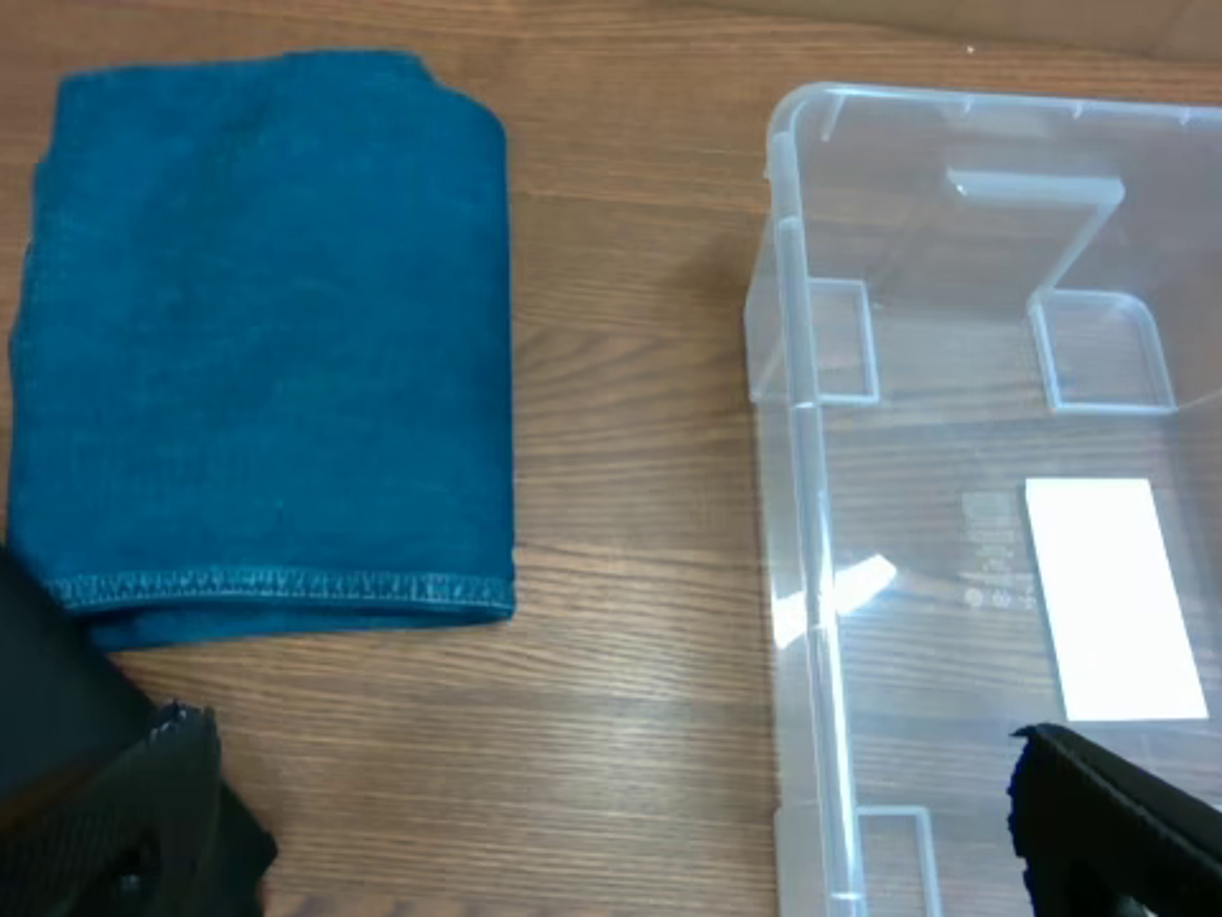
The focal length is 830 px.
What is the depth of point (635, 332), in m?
0.457
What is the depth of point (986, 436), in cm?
44.9
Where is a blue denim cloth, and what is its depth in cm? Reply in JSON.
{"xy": [260, 347], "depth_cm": 37.0}
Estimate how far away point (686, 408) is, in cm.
44.3
